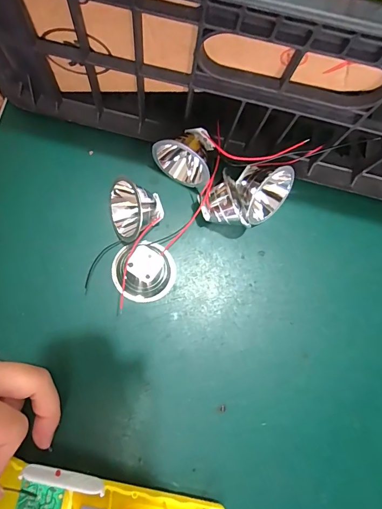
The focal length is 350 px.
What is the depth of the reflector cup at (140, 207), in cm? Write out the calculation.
Edges: (127, 179), (127, 244)
True size: about 4.6 cm
Size in pixels = 244 - 179 = 65 px
Distance = focal length * true size / size in pixels = 350 * 4.6 / 65 = 24.8 cm
